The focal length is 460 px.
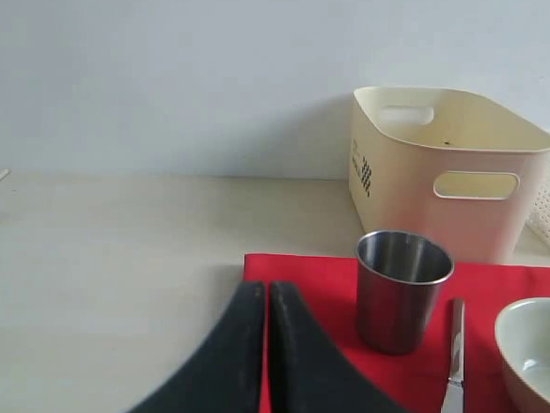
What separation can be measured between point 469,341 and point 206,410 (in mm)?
394

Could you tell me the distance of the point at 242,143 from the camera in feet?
2.24

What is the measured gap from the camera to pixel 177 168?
0.70 metres

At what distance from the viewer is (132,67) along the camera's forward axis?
628mm

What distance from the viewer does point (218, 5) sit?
59.5 centimetres

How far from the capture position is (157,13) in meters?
0.60

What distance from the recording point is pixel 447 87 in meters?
0.66

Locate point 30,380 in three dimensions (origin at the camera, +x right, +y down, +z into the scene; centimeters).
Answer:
(-18.9, 13.4, 36.1)

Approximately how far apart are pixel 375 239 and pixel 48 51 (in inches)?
19.74

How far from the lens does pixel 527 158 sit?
44.7cm

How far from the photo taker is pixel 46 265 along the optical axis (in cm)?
48.7

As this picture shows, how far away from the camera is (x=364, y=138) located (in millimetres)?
566

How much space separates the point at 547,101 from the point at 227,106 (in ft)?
1.51

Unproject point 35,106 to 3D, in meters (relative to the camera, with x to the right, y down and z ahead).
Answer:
(-0.340, -0.141, 0.651)

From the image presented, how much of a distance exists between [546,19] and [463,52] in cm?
10.9

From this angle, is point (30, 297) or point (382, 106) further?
point (382, 106)

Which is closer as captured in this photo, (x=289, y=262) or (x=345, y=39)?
(x=289, y=262)

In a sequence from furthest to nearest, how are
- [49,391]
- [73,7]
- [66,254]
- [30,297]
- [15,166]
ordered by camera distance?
[15,166]
[73,7]
[66,254]
[30,297]
[49,391]

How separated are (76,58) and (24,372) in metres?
0.42

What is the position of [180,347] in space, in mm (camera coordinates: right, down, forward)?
(-81, 120, 397)

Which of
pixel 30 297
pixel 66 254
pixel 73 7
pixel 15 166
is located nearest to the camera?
pixel 30 297

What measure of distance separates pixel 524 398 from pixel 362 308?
0.13 meters

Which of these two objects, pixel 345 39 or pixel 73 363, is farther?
pixel 345 39
